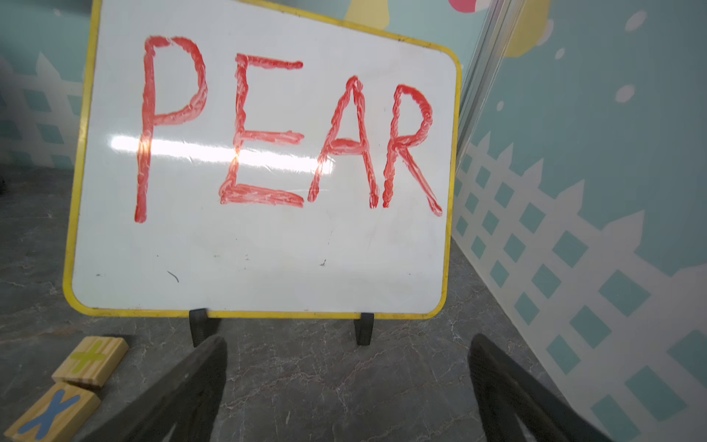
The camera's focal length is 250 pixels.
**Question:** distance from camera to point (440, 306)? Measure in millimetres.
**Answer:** ~275 mm

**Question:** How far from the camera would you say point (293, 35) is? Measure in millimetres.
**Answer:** ~245 mm

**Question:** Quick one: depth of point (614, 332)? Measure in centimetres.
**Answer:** ~25.0 cm

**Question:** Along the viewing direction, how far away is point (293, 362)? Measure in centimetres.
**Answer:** ~22.9 cm

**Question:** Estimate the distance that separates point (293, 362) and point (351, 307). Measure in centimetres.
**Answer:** ~7.1 cm

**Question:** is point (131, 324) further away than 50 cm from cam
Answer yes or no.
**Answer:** no

